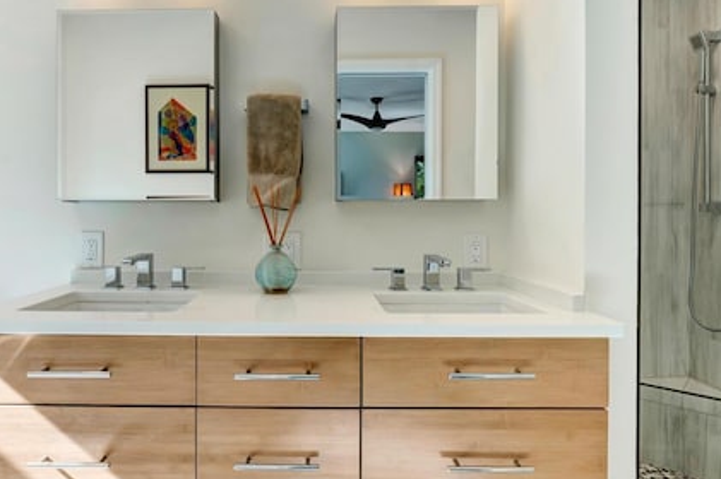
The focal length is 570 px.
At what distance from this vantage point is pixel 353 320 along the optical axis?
127 centimetres

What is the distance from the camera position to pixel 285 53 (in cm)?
190

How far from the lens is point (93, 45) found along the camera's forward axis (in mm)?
1806

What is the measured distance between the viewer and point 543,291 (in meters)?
1.62

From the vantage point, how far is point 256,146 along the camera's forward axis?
1.83 m

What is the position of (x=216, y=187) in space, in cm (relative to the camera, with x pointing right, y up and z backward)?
(-48, 17, -187)

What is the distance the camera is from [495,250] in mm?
1981

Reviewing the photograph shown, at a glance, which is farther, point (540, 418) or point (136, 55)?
point (136, 55)

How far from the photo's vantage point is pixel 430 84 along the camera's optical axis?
6.14ft

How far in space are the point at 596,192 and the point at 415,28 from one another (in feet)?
2.67

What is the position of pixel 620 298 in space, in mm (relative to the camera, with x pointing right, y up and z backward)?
(627, -141, -1452)

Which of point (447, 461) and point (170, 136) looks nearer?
point (447, 461)

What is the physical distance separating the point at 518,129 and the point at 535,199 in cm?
27

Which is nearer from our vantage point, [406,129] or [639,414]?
[639,414]

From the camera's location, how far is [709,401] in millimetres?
1402

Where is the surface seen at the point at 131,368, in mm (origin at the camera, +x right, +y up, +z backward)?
(-509, -285, -1240)

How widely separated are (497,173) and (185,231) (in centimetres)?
106

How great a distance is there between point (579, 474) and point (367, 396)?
479 mm

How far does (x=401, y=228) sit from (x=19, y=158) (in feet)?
4.38

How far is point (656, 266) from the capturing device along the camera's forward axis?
1440 millimetres

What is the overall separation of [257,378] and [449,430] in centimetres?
43
